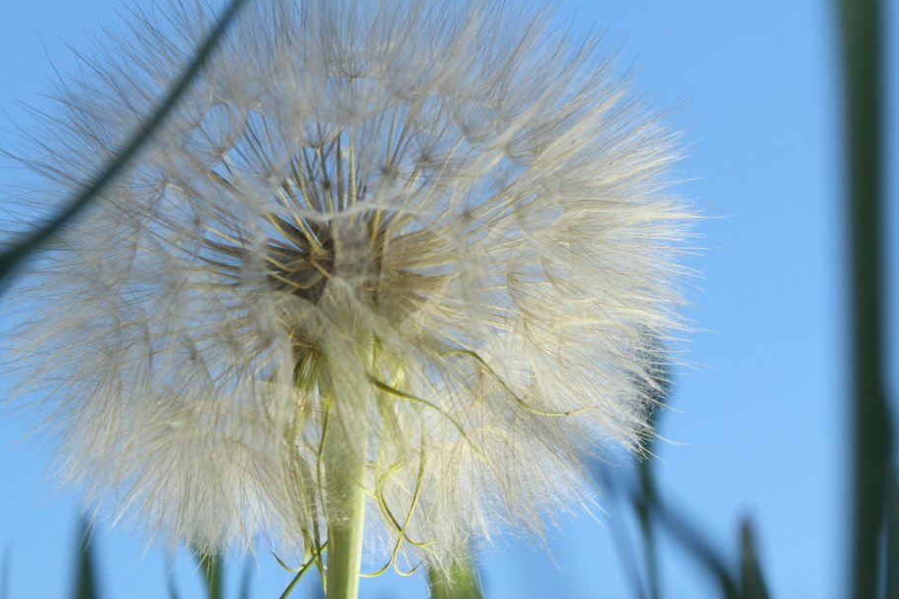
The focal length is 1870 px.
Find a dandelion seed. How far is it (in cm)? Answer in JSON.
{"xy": [353, 267], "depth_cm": 22.5}
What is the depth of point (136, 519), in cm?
24.3
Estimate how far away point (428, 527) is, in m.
0.242
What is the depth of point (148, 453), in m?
0.236
